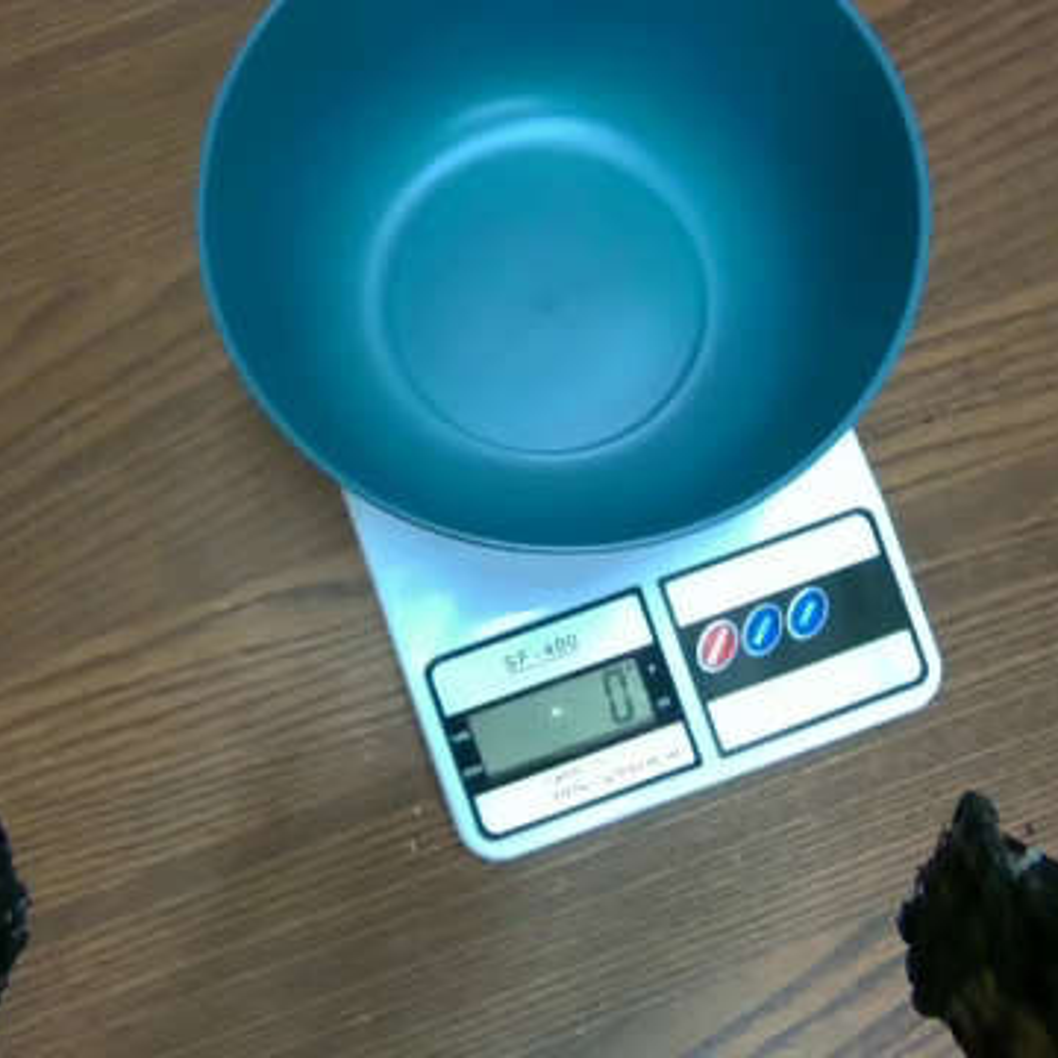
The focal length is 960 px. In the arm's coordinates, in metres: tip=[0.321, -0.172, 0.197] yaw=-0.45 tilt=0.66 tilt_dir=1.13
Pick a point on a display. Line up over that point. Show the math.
Display: at (562, 718)
Where the gripper would land: (481, 777)
Error right in the image ≈ 0.024 m
Error up in the image ≈ 0.017 m
Image right, in the arm's axes = (cos(yaw), sin(yaw)) = (cos(-0.45), sin(-0.45)) = (0.900, -0.435)
Image up, in the arm's axes = (-sin(yaw), cos(yaw)) = (0.435, 0.900)
Move = error right · image right + error up · image up = 0.024 · (0.900, -0.435) + 0.017 · (0.435, 0.900) = (0.029, 0.005) m
Goal = tip + move = (0.321, -0.172) + (0.029, 0.005) = (0.350, -0.167) m
Length of the move = √(0.029² + 0.005²) = 0.029 m
Lined up before the move (within 0.02 m)? 0.029 ≥ 0.02, so no
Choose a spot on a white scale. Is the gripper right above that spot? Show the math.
White scale: at (630, 674)
Where the gripper would land: (481, 777)
Error right in the image ≈ 0.043 m
Error up in the image ≈ 0.030 m
Image right, in the arm's axes = (cos(yaw), sin(yaw)) = (cos(-0.45), sin(-0.45)) = (0.900, -0.435)
Image up, in the arm's axes = (-sin(yaw), cos(yaw)) = (0.435, 0.900)
Move = error right · image right + error up · image up = 0.043 · (0.900, -0.435) + 0.030 · (0.435, 0.900) = (0.052, 0.008) m
Goal = tip + move = (0.321, -0.172) + (0.052, 0.008) = (0.373, -0.164) m
Length of the move = √(0.052² + 0.008²) = 0.053 m
Lined up (within 0.02 m)? 0.053 ≥ 0.02, so no
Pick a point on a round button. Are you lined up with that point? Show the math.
Round button: at (812, 601)
Where the gripper would land: (481, 777)
Error right in the image ≈ 0.098 m
Error up in the image ≈ 0.052 m
Image right, in the arm's axes = (cos(yaw), sin(yaw)) = (cos(-0.45), sin(-0.45)) = (0.900, -0.435)
Image up, in the arm's axes = (-sin(yaw), cos(yaw)) = (0.435, 0.900)
Move = error right · image right + error up · image up = 0.098 · (0.900, -0.435) + 0.052 · (0.435, 0.900) = (0.111, 0.004) m
Goal = tip + move = (0.321, -0.172) + (0.111, 0.004) = (0.432, -0.168) m
Length of the move = √(0.111² + 0.004²) = 0.111 m
Lined up (within 0.02 m)? 0.111 ≥ 0.02, so no
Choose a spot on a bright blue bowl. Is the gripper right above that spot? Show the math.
Bright blue bowl: at (571, 204)
Where the gripper would land: (481, 777)
Error right in the image ≈ 0.025 m
Error up in the image ≈ 0.169 m
Image right, in the arm's axes = (cos(yaw), sin(yaw)) = (cos(-0.45), sin(-0.45)) = (0.900, -0.435)
Image up, in the arm's axes = (-sin(yaw), cos(yaw)) = (0.435, 0.900)
Move = error right · image right + error up · image up = 0.025 · (0.900, -0.435) + 0.169 · (0.435, 0.900) = (0.096, 0.141) m
Goal = tip + move = (0.321, -0.172) + (0.096, 0.141) = (0.417, -0.031) m
Length of the move = √(0.096² + 0.141²) = 0.171 m
Lined up (within 0.02 m)? 0.171 ≥ 0.02, so no
